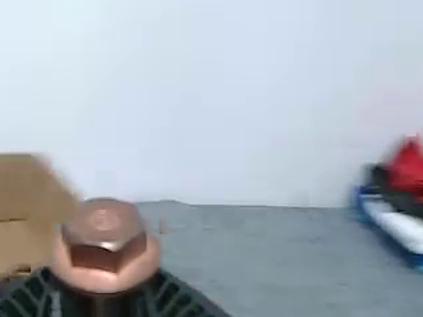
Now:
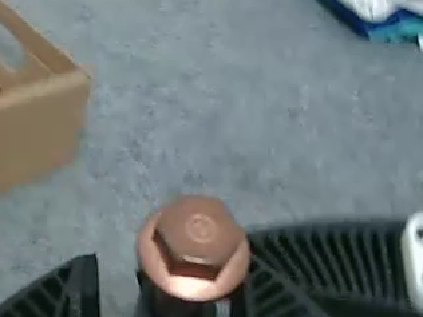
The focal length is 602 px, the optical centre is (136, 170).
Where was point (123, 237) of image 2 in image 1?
out of view
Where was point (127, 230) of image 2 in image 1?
out of view
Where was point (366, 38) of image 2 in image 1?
[418, 271]
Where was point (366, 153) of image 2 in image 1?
out of view
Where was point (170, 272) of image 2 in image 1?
moved
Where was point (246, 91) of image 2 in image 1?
[298, 312]
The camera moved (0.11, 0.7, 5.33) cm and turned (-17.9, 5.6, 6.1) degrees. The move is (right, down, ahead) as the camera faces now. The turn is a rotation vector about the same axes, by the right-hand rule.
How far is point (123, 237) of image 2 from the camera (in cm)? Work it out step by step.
In image 1: out of view, so can't triangulate
Depth by eye ≈ 35.3 cm
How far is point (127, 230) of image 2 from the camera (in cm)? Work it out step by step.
In image 1: out of view, so can't triangulate
Depth by eye ≈ 35.8 cm
